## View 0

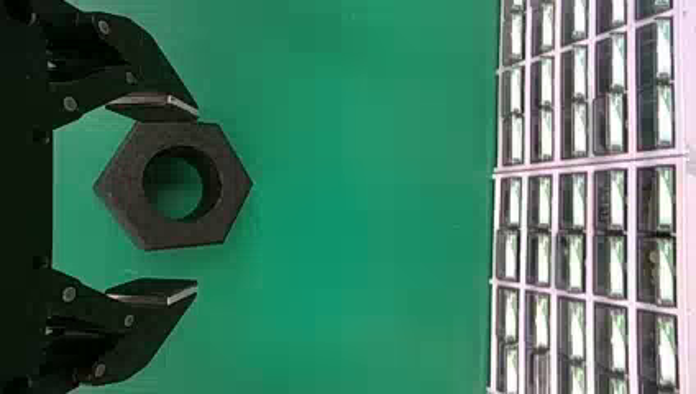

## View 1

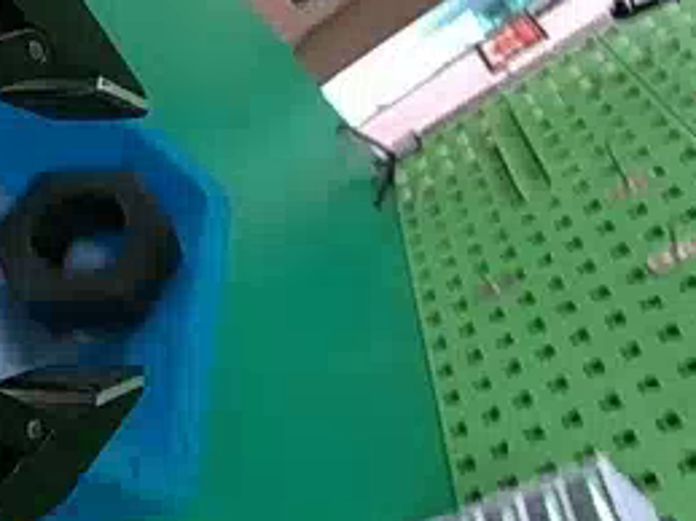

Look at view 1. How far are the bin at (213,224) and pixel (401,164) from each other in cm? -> About 88.1 cm
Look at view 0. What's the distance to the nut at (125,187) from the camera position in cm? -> About 21.6 cm
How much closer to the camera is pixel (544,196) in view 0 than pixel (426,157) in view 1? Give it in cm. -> 72.1 cm
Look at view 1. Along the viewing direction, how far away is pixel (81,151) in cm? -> About 38.3 cm
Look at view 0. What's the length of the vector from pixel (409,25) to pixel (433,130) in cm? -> About 13.7 cm
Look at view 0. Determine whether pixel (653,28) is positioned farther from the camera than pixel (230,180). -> Yep
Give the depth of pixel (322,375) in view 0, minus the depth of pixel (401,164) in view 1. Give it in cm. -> -88.4 cm
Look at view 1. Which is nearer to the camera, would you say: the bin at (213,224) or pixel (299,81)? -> The bin at (213,224)
